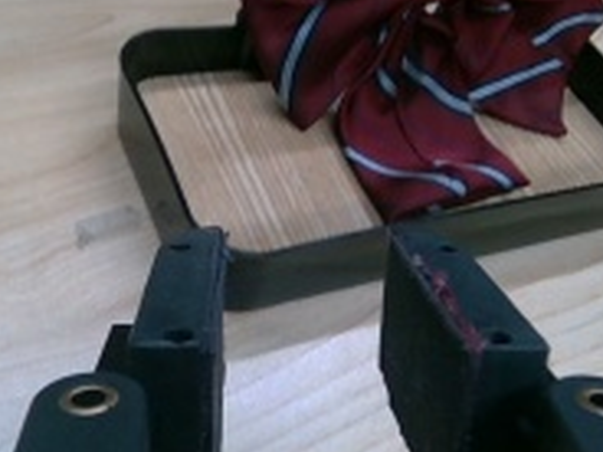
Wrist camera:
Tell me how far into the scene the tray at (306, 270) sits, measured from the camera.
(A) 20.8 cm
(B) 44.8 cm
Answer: A
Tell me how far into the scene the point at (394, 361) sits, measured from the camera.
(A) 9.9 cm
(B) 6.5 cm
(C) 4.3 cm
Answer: A
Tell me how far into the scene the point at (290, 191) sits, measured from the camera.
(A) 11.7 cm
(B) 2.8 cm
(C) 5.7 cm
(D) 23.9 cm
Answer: D
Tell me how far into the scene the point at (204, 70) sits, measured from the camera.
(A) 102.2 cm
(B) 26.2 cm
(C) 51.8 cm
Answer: B
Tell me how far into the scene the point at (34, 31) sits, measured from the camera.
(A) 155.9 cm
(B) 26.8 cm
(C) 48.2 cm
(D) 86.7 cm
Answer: B
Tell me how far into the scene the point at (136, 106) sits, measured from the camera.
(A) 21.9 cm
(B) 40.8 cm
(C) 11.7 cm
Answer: A
